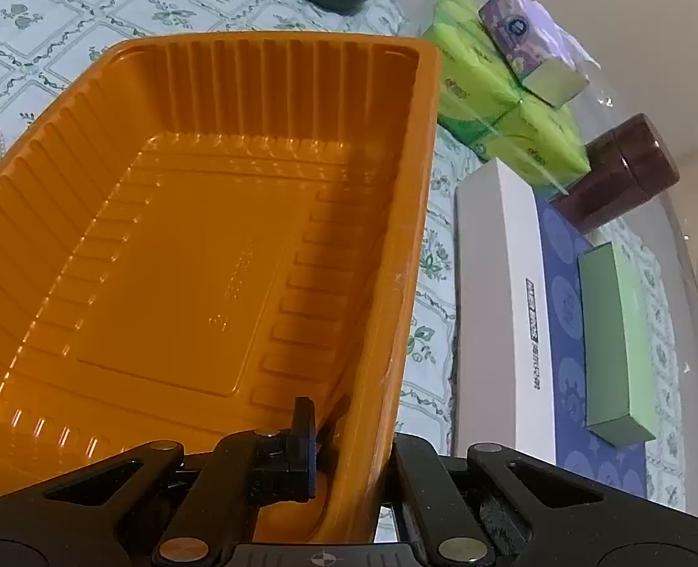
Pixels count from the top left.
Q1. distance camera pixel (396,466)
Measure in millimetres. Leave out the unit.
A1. 91

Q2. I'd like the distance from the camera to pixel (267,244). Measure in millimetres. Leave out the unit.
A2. 211

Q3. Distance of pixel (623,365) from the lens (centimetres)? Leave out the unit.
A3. 35.3

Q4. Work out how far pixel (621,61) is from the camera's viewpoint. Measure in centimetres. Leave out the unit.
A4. 115.1

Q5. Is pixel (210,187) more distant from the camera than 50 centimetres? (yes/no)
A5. No.

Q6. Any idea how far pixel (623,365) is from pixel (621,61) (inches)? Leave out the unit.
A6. 48.8

